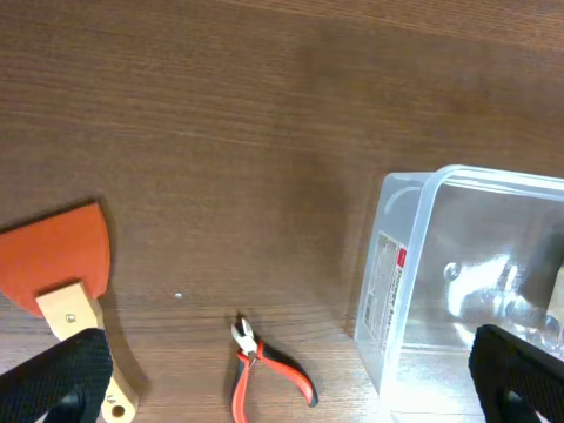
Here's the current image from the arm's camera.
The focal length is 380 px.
farther from viewpoint the spot at pixel (x=390, y=355) vs the spot at pixel (x=410, y=109) - The spot at pixel (x=410, y=109).
line length the spot at pixel (x=328, y=262) to the spot at pixel (x=410, y=109) - 15 cm.
the spot at pixel (x=328, y=262) z-depth - 33 cm.
the spot at pixel (x=35, y=277) distance from viewpoint - 29 cm.
further back: the spot at pixel (x=60, y=237) or the spot at pixel (x=423, y=349) - The spot at pixel (x=423, y=349).
measured depth of the spot at pixel (x=98, y=234) - 30 cm.
